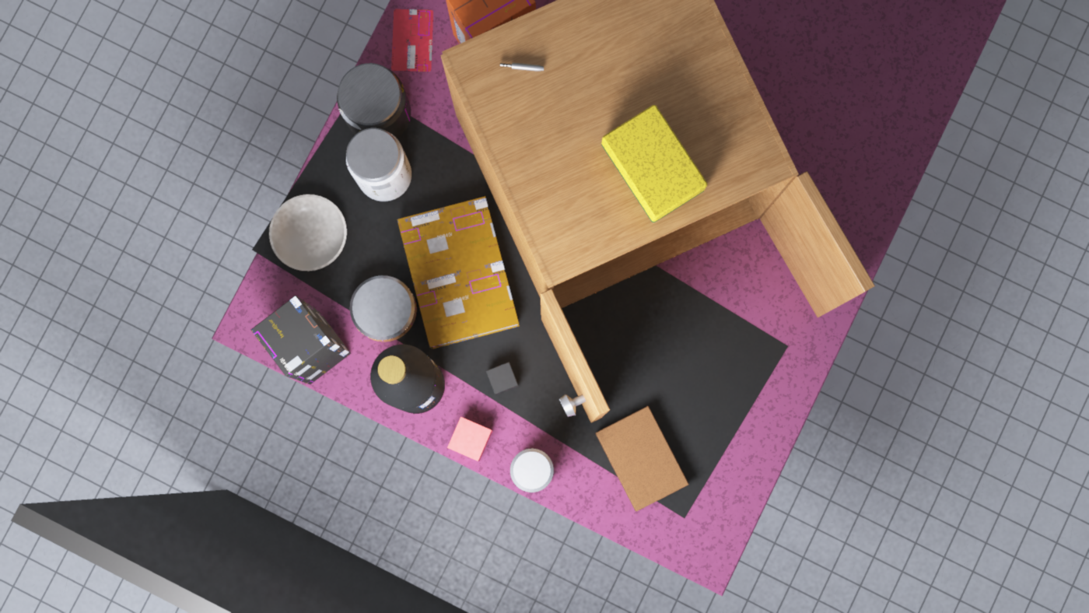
The distance from the camera to the box near (642, 459) is 1.8 m.
The jar near (373, 99) is at a depth of 1.8 m.
The depth at the bowl near (307, 232) is 1.9 m.
The distance from the bottle near (407, 379) to the bowl near (307, 232) is 0.4 m.
